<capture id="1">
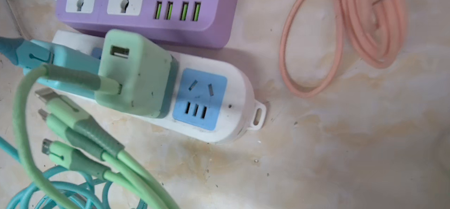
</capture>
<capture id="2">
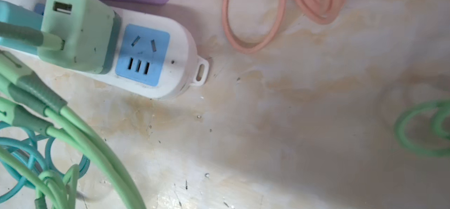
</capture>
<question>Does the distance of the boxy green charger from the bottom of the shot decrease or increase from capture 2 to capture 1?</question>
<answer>decrease</answer>
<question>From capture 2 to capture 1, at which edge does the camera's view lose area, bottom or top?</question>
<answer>bottom</answer>
